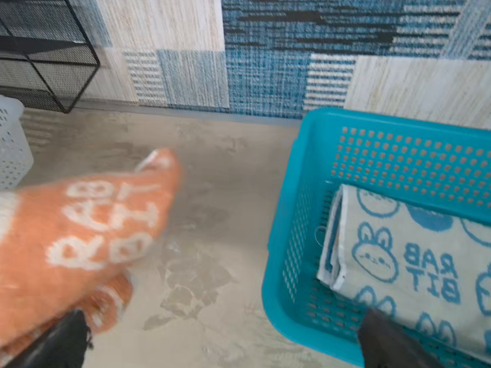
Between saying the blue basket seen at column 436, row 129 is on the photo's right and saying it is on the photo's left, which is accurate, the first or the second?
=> The first.
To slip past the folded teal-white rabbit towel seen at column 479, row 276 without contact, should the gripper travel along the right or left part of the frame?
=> Left.
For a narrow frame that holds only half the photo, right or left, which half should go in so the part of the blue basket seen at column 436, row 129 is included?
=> Right.
